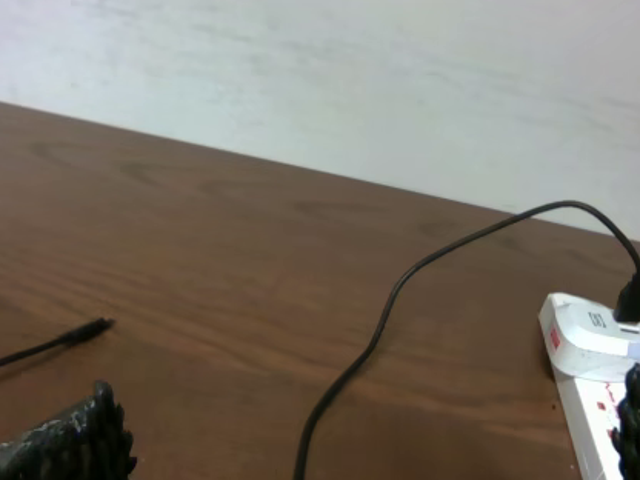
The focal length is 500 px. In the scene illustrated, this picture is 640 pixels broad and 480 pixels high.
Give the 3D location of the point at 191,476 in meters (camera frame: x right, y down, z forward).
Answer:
(-0.066, 0.123, 0.261)

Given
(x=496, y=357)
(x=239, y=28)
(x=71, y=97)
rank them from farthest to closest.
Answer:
(x=71, y=97)
(x=239, y=28)
(x=496, y=357)

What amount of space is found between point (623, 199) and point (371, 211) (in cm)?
30.0

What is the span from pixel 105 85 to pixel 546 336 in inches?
22.88

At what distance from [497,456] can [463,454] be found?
21 millimetres

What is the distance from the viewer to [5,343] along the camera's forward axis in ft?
1.08

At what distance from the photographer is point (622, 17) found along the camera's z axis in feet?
1.57

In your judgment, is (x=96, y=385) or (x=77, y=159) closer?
(x=96, y=385)

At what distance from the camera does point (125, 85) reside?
0.64m

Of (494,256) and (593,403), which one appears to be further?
(494,256)

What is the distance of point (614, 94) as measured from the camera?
51.2cm

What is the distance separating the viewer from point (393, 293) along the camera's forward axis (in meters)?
0.42

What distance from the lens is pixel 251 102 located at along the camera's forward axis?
608 mm

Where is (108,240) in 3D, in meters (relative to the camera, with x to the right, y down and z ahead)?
(-0.180, 0.001, 0.445)

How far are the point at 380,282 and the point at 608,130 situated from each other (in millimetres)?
324

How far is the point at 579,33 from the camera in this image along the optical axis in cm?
49.4

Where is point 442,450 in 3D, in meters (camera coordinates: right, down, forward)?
(0.073, 0.125, 0.288)

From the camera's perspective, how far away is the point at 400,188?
0.61 metres

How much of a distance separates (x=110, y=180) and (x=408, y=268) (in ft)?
1.06

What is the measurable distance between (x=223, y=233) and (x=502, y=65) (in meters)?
0.34

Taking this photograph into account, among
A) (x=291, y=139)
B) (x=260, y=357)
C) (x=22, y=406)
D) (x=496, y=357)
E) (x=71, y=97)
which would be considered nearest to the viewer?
(x=22, y=406)

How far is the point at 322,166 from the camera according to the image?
2.050ft
